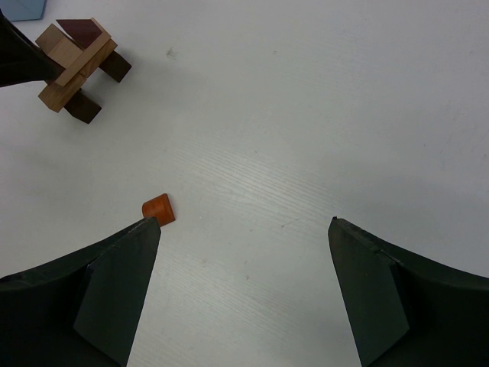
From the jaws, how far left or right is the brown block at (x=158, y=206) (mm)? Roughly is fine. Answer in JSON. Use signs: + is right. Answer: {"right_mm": -98}
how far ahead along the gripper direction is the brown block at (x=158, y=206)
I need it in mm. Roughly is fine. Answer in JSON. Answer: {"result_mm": 127}
